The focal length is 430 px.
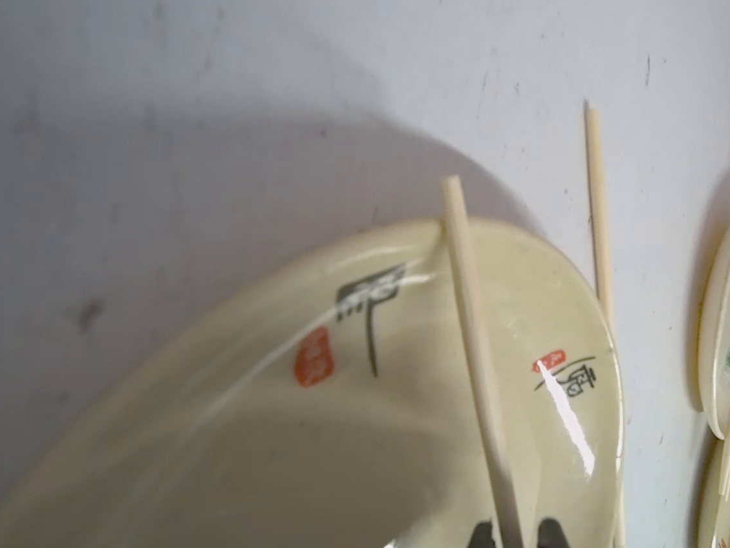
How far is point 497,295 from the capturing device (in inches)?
3.98

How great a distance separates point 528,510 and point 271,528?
80 millimetres

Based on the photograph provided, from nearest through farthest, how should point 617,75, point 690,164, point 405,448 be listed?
1. point 405,448
2. point 617,75
3. point 690,164

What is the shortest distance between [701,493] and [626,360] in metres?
0.21

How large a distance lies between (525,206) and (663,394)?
163 mm

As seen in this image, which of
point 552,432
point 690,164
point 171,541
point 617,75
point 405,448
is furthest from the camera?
point 690,164

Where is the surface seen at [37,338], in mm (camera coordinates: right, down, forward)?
(-38, 8, 68)

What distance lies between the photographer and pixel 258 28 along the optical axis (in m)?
0.08

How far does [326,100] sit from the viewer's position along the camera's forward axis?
0.276 feet

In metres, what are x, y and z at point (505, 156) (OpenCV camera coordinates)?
(0.039, -0.030, 0.114)

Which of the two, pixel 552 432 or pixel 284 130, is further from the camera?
pixel 552 432

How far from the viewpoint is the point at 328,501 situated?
90mm

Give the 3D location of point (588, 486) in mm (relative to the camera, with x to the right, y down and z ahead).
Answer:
(74, 68, 131)

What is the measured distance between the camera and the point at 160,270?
74 mm

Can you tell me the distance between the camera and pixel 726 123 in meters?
0.23

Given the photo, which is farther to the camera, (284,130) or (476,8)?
(476,8)

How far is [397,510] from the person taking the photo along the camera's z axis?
0.327ft

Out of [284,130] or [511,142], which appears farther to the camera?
[511,142]

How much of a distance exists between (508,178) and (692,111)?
162 mm

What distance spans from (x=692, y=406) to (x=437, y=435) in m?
0.24

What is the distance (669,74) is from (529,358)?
0.518 feet

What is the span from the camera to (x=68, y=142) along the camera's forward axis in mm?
68

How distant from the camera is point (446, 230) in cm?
8.8
